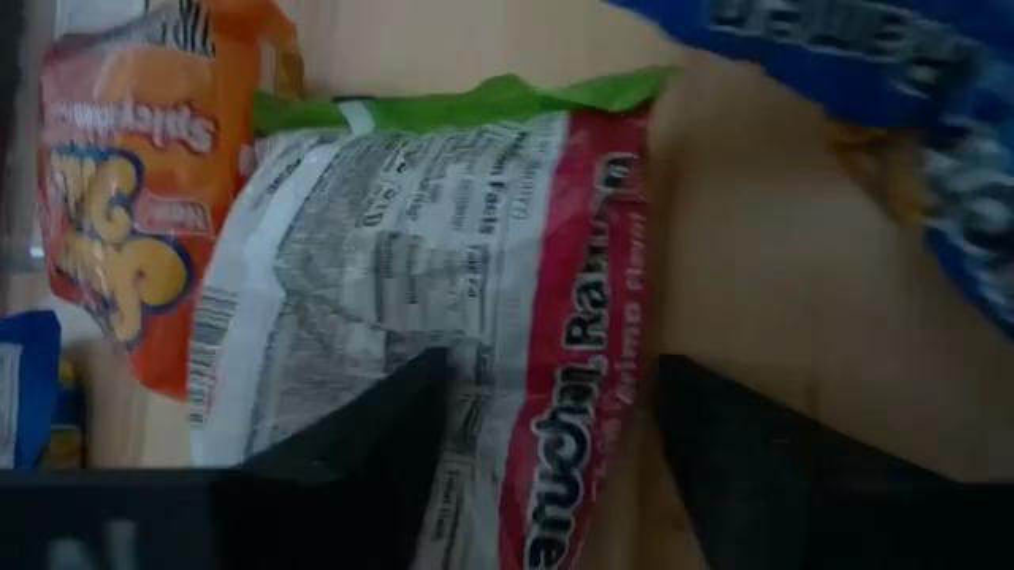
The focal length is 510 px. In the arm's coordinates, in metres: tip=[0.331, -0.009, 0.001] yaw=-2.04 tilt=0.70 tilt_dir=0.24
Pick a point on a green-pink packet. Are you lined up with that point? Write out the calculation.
Green-pink packet: at (428, 269)
Going straight down, the gripper lands at: (558, 379)
Offset right in the image: about -0.014 m
Offset up in the image: about 0.021 m
Image right, in the arm's axes = (cos(yaw), sin(yaw)) = (cos(-2.04), sin(-2.04)) = (-0.452, -0.892)
Image up, in the arm's axes = (-sin(yaw), cos(yaw)) = (0.892, -0.452)
Move = offset right * image right + offset up * image up = -0.014 * (-0.452, -0.892) + 0.021 * (0.892, -0.452) = (0.025, 0.003) m
New position = tip + move = (0.331, -0.009) + (0.025, 0.003) = (0.356, -0.006) m
Length of the move = sqrt(0.025^2 + 0.003^2) = 0.025 m
Lined up (within 0.02 m)? 0.025 >= 0.02, so no
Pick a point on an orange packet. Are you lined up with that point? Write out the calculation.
Orange packet: at (133, 206)
Going straight down, the gripper lands at: (558, 379)
Offset right in the image: about -0.101 m
Offset up in the image: about 0.044 m
Image right, in the arm's axes = (cos(yaw), sin(yaw)) = (cos(-2.04), sin(-2.04)) = (-0.452, -0.892)
Image up, in the arm's axes = (-sin(yaw), cos(yaw)) = (0.892, -0.452)
Move = offset right * image right + offset up * image up = -0.101 * (-0.452, -0.892) + 0.044 * (0.892, -0.452) = (0.085, 0.070) m
New position = tip + move = (0.331, -0.009) + (0.085, 0.070) = (0.416, 0.061) m
Length of the move = sqrt(0.085^2 + 0.070^2) = 0.110 m
Lined up (within 0.02 m)? 0.110 >= 0.02, so no
